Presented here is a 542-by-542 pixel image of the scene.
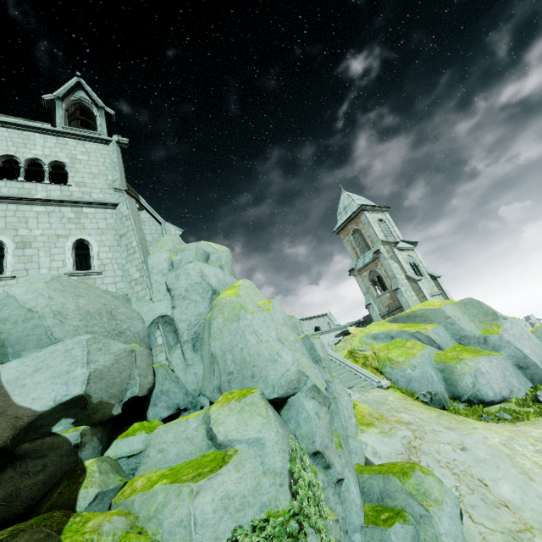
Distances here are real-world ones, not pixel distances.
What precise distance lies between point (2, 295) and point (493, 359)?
25.0 meters

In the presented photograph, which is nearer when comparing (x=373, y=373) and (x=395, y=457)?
(x=395, y=457)

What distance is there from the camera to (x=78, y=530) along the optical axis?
5.18m

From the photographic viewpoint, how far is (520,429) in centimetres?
1291

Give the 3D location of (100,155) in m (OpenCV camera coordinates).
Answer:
(-10.33, -7.00, 16.41)

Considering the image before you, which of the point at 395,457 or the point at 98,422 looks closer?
the point at 98,422

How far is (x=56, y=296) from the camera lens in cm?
858

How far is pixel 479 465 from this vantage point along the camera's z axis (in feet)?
31.1

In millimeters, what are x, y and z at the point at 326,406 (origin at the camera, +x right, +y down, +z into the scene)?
(1733, 4248, 8469)

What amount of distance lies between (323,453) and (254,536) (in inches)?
129

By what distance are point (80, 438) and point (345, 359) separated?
594 inches

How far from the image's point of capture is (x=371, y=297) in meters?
32.4

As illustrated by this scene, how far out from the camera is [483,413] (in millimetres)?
14750

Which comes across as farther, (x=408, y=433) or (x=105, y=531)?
(x=408, y=433)

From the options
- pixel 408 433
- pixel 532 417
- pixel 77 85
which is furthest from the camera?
pixel 77 85

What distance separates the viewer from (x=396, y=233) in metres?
34.4

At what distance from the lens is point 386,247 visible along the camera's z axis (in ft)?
102

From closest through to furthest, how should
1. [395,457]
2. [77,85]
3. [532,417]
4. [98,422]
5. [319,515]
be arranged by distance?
1. [319,515]
2. [98,422]
3. [395,457]
4. [532,417]
5. [77,85]

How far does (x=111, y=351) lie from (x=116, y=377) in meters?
0.81

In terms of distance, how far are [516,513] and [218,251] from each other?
14.3m

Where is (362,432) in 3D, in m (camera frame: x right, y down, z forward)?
(3.76, 6.59, 11.08)

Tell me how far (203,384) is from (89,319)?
4420mm

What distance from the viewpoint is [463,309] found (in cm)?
2108
